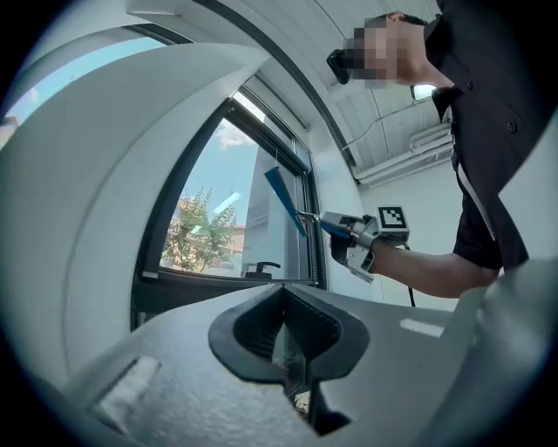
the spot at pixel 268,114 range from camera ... 794 millimeters
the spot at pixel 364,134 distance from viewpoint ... 1466 millimeters
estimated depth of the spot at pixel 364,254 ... 216 millimeters
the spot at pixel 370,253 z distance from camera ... 216 millimeters
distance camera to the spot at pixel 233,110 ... 519 millimeters
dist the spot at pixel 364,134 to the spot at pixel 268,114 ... 1491 millimeters
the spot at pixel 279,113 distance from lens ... 786 millimeters
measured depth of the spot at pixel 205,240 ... 414 millimeters
